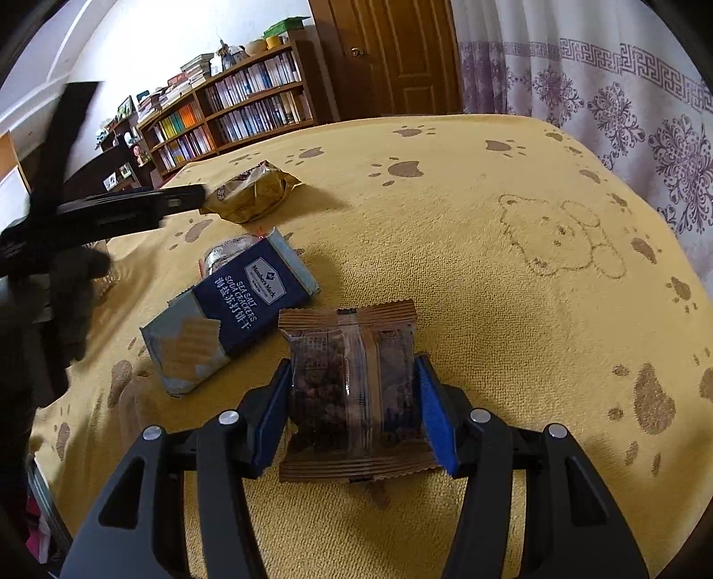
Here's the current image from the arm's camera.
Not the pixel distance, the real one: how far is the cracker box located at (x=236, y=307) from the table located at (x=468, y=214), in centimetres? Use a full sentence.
The cracker box located at (x=236, y=307) and the table located at (x=468, y=214) are 18 cm apart.
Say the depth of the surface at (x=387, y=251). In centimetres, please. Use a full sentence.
In this image, the depth of the surface at (x=387, y=251) is roughly 18 cm.
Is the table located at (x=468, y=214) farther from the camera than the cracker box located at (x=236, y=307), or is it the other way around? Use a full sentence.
Out of the table located at (x=468, y=214) and the cracker box located at (x=236, y=307), the one further from the camera is the table.
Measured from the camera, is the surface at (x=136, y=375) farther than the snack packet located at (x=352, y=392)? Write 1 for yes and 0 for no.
1
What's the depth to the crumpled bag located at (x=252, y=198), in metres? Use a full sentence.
Measured from the camera, the crumpled bag located at (x=252, y=198) is 0.23 m away.
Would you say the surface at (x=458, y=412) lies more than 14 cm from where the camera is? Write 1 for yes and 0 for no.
0
